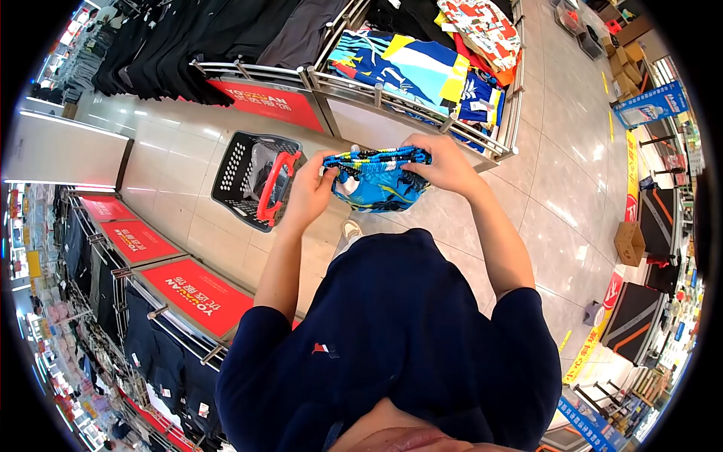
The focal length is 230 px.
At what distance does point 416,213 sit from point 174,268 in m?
1.622

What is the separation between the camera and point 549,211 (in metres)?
1.323

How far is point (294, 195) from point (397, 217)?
1103 mm

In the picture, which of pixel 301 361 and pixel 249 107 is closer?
pixel 301 361

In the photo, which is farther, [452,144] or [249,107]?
[249,107]

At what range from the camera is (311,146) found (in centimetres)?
160.6

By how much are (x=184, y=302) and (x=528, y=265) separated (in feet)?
4.510

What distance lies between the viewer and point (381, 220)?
1.432 meters

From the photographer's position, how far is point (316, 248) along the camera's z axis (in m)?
1.456

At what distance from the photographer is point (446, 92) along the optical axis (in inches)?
25.70

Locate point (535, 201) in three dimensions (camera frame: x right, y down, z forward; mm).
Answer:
(1340, -189, 1373)

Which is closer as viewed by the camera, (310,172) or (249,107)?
(310,172)

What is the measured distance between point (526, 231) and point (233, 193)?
1972 mm

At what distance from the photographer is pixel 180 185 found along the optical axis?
1.506 m

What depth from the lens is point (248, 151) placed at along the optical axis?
1.136 metres

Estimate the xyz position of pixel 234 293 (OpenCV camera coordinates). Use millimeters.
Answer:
(-804, 436, 1307)

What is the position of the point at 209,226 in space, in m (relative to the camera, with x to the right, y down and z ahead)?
(-1.121, -0.002, 1.485)

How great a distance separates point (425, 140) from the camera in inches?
12.40

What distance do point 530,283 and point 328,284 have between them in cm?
38.0

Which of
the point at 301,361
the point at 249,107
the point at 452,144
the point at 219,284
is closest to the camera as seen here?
the point at 301,361

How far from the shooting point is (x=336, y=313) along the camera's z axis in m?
0.318

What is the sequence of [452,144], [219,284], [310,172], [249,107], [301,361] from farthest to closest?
[219,284] > [249,107] > [310,172] > [452,144] > [301,361]

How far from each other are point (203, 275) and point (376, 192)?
4.704 ft
